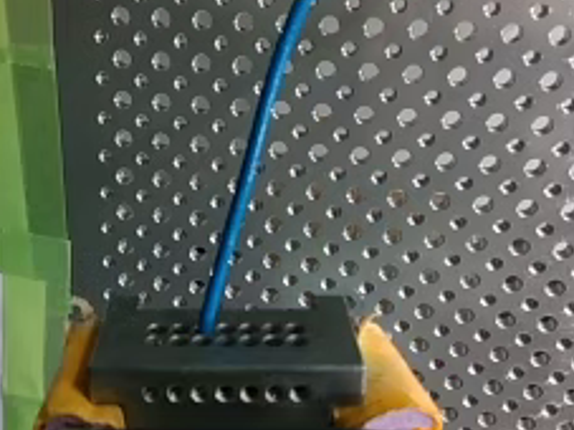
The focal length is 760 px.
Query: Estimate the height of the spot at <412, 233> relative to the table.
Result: 0.0 in
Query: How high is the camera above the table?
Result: 14.5 in
